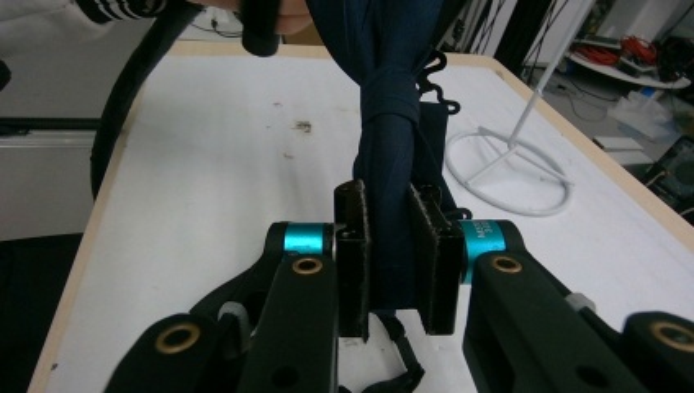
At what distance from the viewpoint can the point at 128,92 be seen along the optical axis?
1.030 feet

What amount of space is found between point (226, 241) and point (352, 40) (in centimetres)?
20.6

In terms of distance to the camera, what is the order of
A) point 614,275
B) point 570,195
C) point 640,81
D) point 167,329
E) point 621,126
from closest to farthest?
point 167,329 < point 614,275 < point 570,195 < point 621,126 < point 640,81

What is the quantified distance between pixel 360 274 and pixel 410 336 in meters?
0.175

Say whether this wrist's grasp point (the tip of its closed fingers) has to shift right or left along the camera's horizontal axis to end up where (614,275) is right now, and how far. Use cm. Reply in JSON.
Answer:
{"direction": "right", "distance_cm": 21.7}

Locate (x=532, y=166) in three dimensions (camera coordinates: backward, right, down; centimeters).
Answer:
(-40.0, 20.9, -3.3)

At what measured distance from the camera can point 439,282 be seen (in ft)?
0.259

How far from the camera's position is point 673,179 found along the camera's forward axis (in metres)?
1.284

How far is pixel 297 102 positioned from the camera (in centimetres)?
42.7

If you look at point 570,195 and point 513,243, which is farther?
point 570,195

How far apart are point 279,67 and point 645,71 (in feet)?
9.697

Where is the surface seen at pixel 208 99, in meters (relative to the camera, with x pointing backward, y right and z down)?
(-0.403, -0.157, -0.110)

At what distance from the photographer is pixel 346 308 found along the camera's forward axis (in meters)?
0.079

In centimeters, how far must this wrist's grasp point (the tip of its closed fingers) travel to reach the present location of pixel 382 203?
2.2

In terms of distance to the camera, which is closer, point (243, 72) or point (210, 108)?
point (210, 108)

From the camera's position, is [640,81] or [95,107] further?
[640,81]

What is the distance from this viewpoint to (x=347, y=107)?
0.436 metres

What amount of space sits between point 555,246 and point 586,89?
2.808 m

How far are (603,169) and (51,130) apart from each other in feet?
5.300

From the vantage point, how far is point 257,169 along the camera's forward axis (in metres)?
0.330

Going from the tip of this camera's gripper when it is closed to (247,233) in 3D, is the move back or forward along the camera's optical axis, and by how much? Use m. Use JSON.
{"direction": "forward", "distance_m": 0.162}

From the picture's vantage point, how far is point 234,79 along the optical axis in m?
0.445

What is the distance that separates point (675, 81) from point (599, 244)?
120.20 inches

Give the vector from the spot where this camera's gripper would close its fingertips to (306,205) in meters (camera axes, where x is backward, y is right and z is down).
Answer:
(-0.193, -0.043, 0.002)

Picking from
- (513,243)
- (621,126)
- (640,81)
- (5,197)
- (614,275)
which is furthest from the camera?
(640,81)

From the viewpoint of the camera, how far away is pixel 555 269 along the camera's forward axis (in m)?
0.293

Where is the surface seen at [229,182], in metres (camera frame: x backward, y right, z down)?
(-0.311, -0.103, -0.012)
